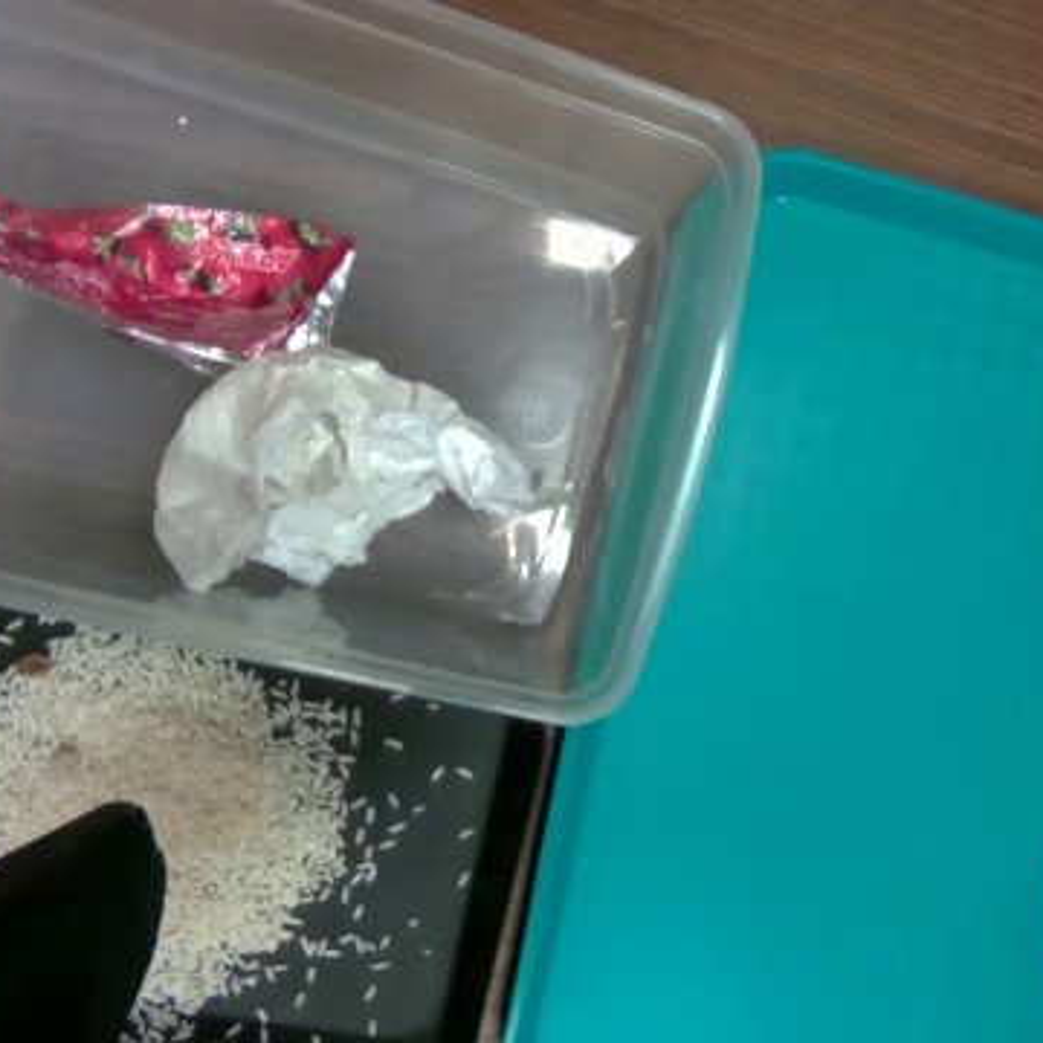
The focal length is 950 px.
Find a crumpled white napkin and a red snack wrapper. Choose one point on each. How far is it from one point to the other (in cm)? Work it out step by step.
Crumpled white napkin: pixel (337, 467), depth ≈ 32.8 cm
Red snack wrapper: pixel (134, 256), depth ≈ 31.3 cm
Offset in the image plane ≈ 9.5 cm
Depth offset = 32.8 − 31.3 = 1.5 cm
Straight-line distance = √(offset in the image plane² + depth offset²) = √(9.5² + 1.5²) = 9.6 cm
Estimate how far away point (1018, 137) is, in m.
0.402
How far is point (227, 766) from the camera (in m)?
0.352
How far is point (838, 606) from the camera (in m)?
0.392
